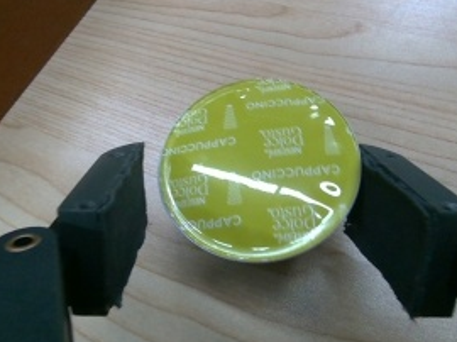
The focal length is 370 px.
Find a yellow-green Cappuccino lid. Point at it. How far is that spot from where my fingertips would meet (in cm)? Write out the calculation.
Where the fingertips would meet: at (246, 168), depth ≈ 11.2 cm
Yellow-green Cappuccino lid: at (259, 176), depth ≈ 8.1 cm
Forward = object depth - fingertip depth = 8.1 - 11.2 = -3.1 cm
Right of the fingertips ≈ 0.0 cm
Down from the fingertips ≈ 0.0 cm
Straight-line distance = sqrt(forward^2 + right^2 + down^2) = sqrt((-3.1)^2 + 0.0^2 + 0.0^2) = 3.1 cm
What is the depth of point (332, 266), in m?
0.118
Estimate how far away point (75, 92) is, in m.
0.162
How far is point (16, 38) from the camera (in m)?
0.152
